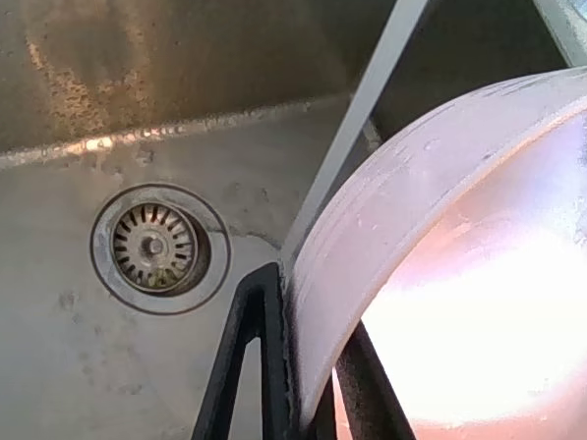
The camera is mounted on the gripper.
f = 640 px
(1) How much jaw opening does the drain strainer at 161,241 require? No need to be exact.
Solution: 12 cm
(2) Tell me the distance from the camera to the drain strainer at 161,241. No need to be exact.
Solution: 54 cm
